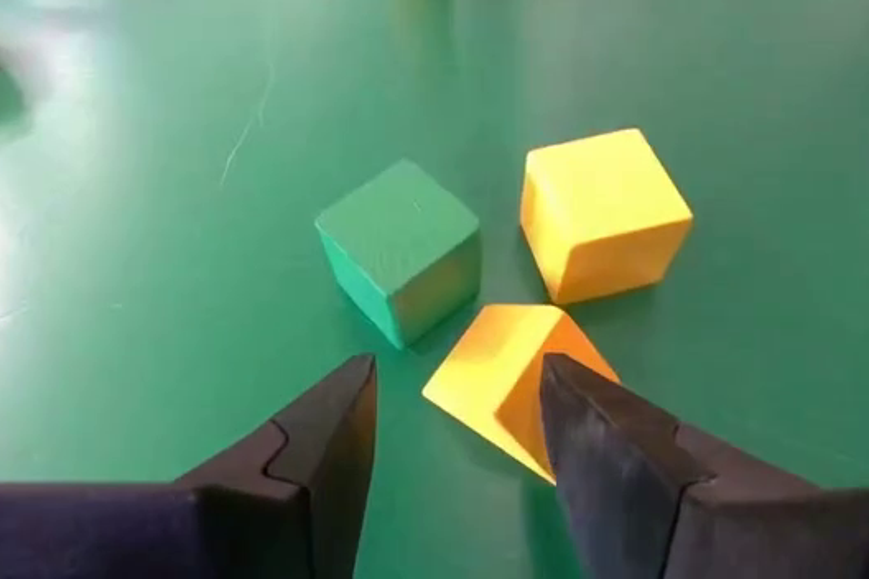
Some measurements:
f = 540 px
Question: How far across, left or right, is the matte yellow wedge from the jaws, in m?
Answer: right: 0.010

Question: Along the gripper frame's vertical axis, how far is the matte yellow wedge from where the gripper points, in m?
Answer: down: 0.002

